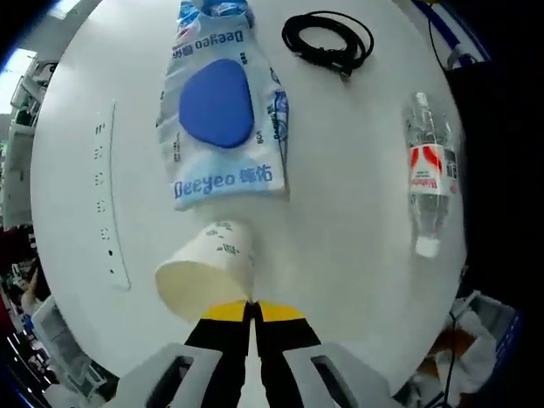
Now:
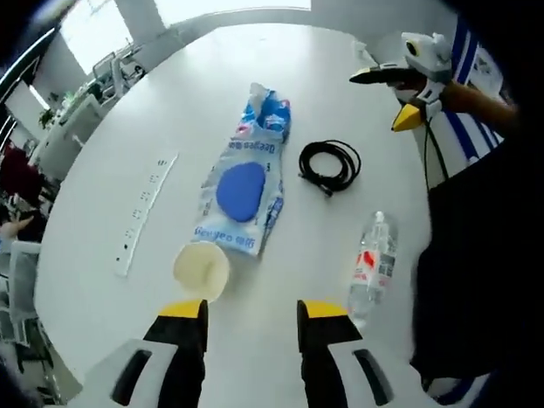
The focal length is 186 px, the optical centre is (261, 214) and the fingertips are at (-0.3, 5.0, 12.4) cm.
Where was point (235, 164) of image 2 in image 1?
[192, 74]
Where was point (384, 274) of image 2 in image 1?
[452, 177]
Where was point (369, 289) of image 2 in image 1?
[442, 199]
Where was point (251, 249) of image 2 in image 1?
[272, 182]
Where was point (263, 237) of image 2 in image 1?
[280, 156]
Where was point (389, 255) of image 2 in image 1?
[448, 150]
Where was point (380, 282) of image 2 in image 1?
[451, 188]
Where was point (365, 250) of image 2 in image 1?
[422, 145]
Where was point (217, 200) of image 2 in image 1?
[187, 131]
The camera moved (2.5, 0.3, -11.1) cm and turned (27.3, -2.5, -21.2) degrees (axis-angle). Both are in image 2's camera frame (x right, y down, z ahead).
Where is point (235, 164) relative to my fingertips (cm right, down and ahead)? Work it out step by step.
In image 1: (192, 74)
Lens distortion: too large to triangulate
Depth by eye ≈ 33.2 cm
Right of the camera ≈ -4.7 cm
Down from the camera ≈ -9.1 cm
From the fingertips = (right, down, depth) - fingertips = (-4.7, -9.1, 33.2) - (-0.3, 5.0, 12.4) = (-4.4, -14.1, 20.8) cm
Between the fingers? no
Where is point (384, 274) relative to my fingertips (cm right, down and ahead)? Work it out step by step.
In image 1: (452, 177)
Lens distortion: too large to triangulate
Depth by eye ≈ 20.4 cm
Right of the camera ≈ 17.0 cm
Down from the camera ≈ 8.3 cm
From the fingertips = (right, down, depth) - fingertips = (17.0, 8.3, 20.4) - (-0.3, 5.0, 12.4) = (17.3, 3.3, 8.0) cm
Between the fingers? no
